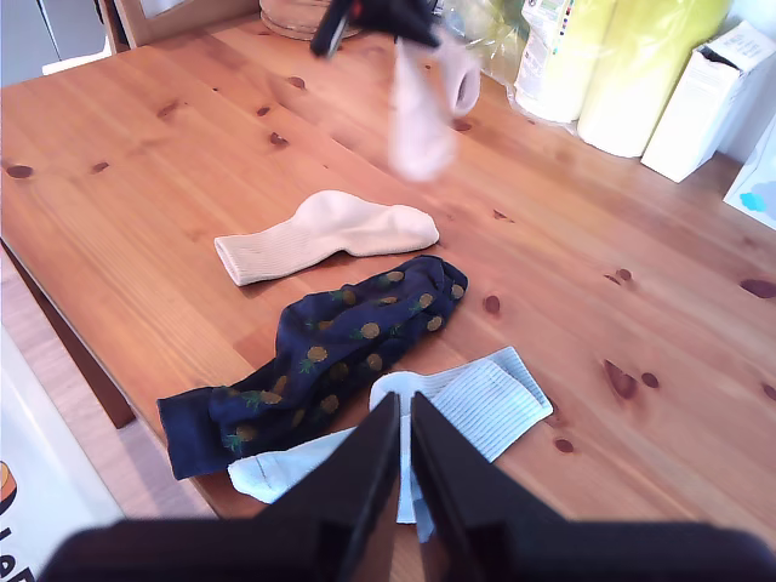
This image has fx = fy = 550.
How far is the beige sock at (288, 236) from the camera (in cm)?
55.3
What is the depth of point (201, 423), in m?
0.376
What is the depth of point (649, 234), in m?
0.608
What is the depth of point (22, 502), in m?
0.358
